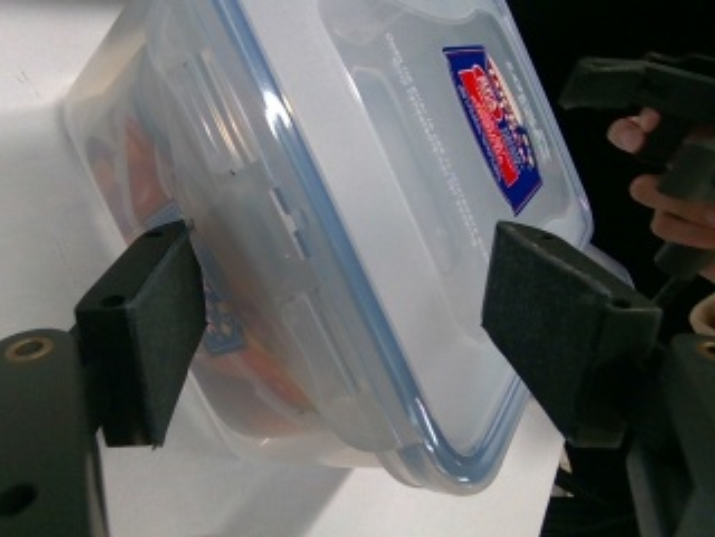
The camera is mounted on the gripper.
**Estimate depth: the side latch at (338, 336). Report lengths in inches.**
approximately 3.0 in

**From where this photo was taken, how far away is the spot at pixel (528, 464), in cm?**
approximately 26.8 cm

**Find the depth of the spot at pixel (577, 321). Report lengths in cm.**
approximately 7.4 cm

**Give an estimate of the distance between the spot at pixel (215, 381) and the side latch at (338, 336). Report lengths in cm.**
approximately 4.7 cm

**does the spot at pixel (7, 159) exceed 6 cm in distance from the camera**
yep

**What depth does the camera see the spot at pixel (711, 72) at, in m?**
approximately 0.267 m

